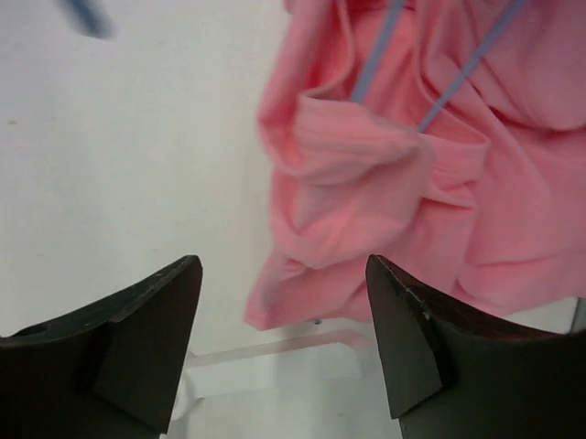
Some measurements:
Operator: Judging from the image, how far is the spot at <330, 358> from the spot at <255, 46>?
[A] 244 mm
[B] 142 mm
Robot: [A]
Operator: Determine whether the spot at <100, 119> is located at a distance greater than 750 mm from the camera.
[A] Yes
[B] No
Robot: [B]
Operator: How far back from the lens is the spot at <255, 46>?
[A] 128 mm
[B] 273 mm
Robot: [B]
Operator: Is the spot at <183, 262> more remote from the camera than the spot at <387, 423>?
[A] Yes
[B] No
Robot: [B]
